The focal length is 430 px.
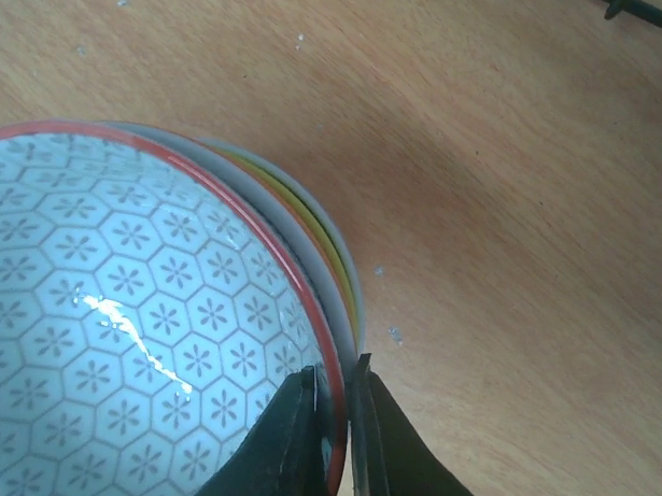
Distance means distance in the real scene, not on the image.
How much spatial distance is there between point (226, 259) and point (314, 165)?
81 millimetres

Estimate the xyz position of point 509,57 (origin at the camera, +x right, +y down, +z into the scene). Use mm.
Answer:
(74, -79, 175)

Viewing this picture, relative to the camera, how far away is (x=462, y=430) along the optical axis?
0.19m

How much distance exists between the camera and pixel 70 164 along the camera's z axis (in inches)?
3.92

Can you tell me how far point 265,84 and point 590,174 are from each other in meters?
0.14

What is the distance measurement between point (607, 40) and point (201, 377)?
0.20 meters

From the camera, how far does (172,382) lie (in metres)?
0.13

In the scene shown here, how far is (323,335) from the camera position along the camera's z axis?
81 mm

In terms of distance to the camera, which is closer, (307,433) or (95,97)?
(307,433)

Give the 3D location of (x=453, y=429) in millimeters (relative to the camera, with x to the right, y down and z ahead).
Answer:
(56, 83, 193)

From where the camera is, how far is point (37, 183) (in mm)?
104

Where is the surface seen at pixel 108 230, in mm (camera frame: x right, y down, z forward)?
(-63, -5, 118)

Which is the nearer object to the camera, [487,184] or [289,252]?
[289,252]

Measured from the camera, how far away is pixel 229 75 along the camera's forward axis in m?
0.19

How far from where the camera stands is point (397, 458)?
5.7 cm

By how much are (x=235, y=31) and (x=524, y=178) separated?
0.462 ft

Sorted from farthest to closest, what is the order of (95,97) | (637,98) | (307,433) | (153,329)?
(95,97)
(637,98)
(153,329)
(307,433)

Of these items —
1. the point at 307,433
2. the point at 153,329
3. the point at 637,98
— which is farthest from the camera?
the point at 637,98

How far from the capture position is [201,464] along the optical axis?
0.12 meters

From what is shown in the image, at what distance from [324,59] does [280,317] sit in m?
0.12

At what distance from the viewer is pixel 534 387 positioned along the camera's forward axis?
188mm

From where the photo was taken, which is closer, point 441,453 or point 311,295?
point 311,295

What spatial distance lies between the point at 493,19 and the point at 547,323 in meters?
0.13
